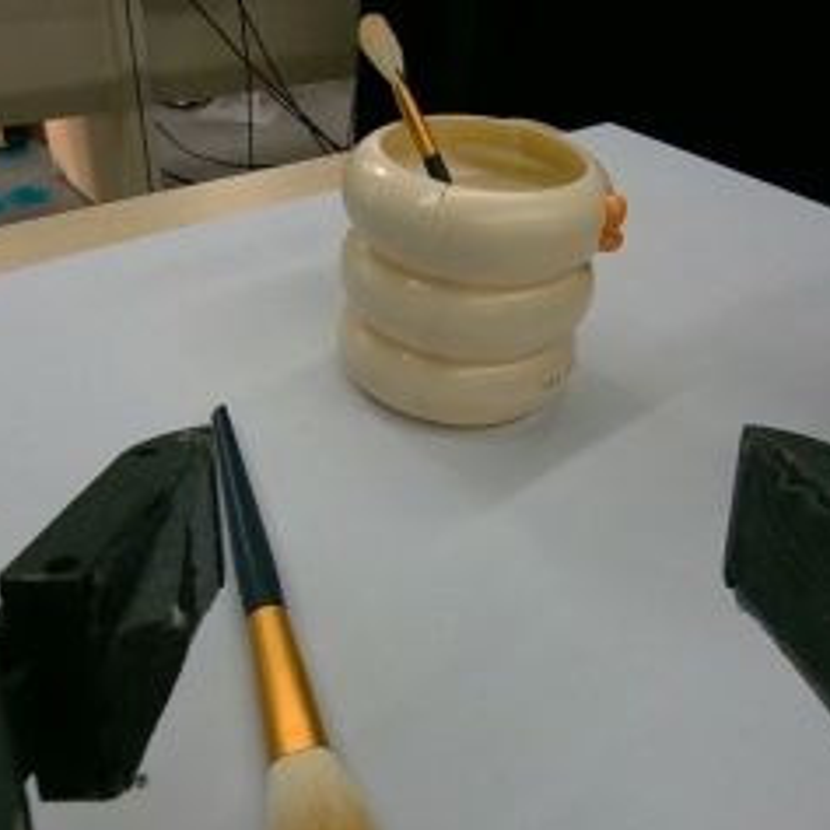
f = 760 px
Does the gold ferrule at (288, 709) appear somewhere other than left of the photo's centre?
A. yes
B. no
B
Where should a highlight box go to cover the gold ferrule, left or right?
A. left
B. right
A
